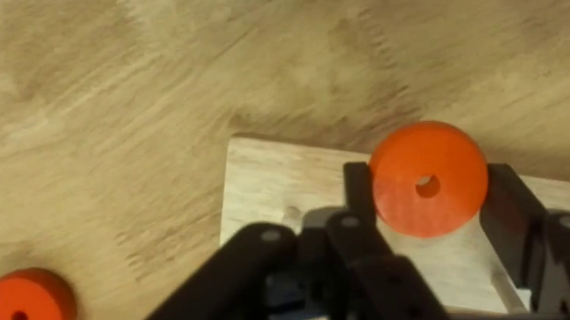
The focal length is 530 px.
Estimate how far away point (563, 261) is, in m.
0.103
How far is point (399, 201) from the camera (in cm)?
16.1
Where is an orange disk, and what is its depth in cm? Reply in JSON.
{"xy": [429, 168], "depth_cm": 15.9}
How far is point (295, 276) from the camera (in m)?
0.116
